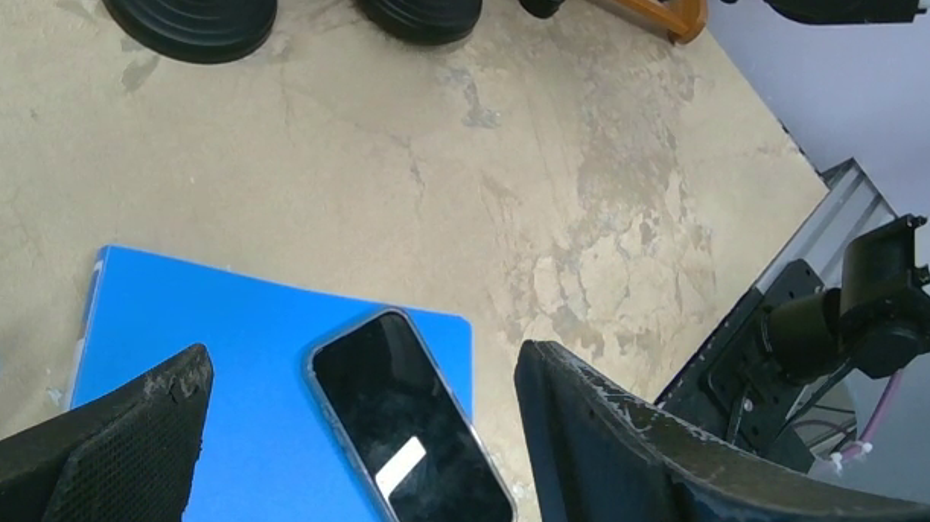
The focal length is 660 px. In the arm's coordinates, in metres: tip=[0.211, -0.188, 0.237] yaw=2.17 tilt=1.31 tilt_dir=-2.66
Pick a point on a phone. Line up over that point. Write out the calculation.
Phone: at (399, 423)
Spot straight below the gripper: (216, 474)
Error right in the picture ≈ 0.097 m
Error up in the picture ≈ 0.032 m
Picture right, in the arm's axes = (cos(yaw), sin(yaw)) = (cos(2.17), sin(2.17)) = (-0.564, 0.826)
Picture up, in the arm's axes = (-sin(yaw), cos(yaw)) = (-0.826, -0.564)
Move = error right × picture right + error up × picture up = 0.097 × (-0.564, 0.826) + 0.032 × (-0.826, -0.564) = (-0.081, 0.062) m
Goal = tip + move = (0.211, -0.188) + (-0.081, 0.062) = (0.130, -0.126) m
Length of the move = √((-0.081)² + 0.062²) = 0.102 m
Lined up already (within 0.02 m)? 0.102 ≥ 0.02, so no
